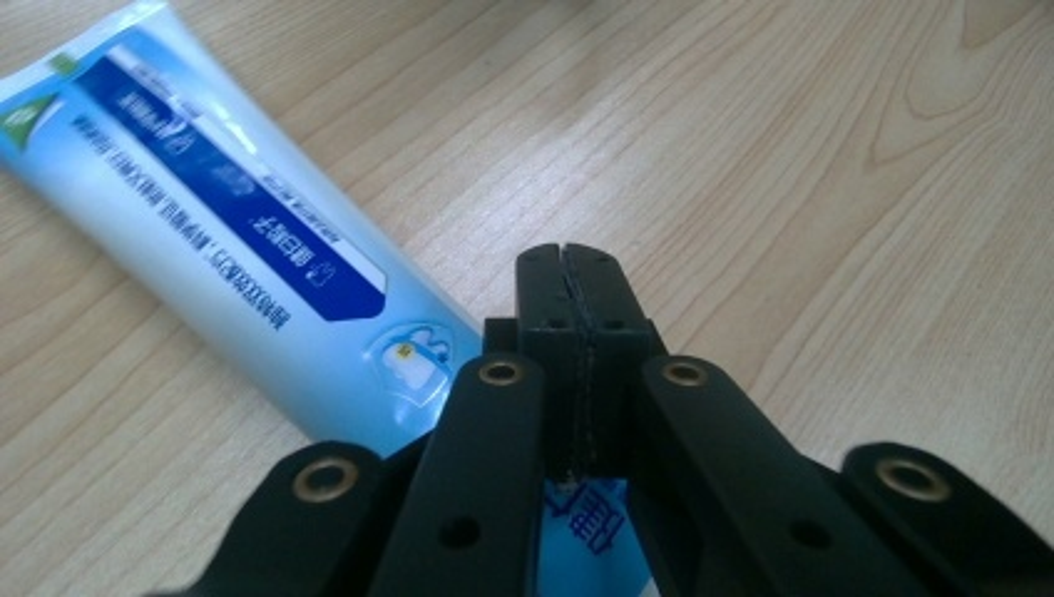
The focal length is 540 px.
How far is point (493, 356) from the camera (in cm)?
8.0
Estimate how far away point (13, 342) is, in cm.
12.0
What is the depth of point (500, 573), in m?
0.05
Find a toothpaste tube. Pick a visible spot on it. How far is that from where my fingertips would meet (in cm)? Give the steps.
Where the fingertips would meet: pixel (575, 308), depth ≈ 11.2 cm
Toothpaste tube: pixel (140, 143), depth ≈ 11.7 cm
Forward = object depth − fingertip depth = 11.7 − 11.2 = 0.5 cm
Right of the fingertips ≈ -9.4 cm
Down from the fingertips ≈ -3.6 cm
Straight-line distance = √(forward² + right² + down²) = √(0.5² + (-9.4)² + (-3.6)²) = 10.1 cm
